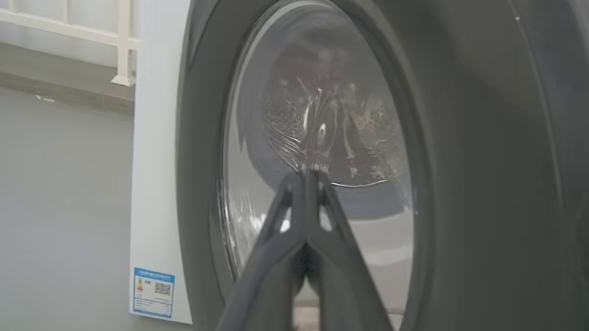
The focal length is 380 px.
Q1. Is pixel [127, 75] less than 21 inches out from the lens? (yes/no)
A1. no

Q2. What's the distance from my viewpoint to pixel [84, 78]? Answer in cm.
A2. 125.0

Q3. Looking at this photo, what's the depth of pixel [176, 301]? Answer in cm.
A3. 66.5

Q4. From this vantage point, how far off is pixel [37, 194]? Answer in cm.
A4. 92.3

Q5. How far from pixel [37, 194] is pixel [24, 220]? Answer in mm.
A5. 93

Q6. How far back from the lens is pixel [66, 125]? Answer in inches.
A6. 46.9

